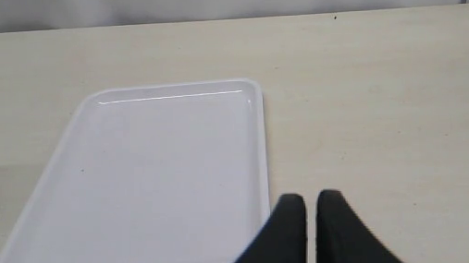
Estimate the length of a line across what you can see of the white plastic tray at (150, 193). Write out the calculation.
Real span ≈ 19.6 cm
Edges: (31, 195), (267, 176)
Span in the image = √((267 - 31)² + (195 - 176)²) = 237 px
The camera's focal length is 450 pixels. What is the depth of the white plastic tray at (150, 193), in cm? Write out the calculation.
Distance from the camera = focal length × real span / span in the image = 450 × 19.6 / 237 = 37.2 cm
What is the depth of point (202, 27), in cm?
67.3
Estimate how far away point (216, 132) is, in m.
0.455
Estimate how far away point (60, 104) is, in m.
0.513
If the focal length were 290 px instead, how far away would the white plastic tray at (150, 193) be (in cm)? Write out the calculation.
Distance from the camera = focal length × real span / span in the image = 290 × 19.6 / 237 = 24.0 cm
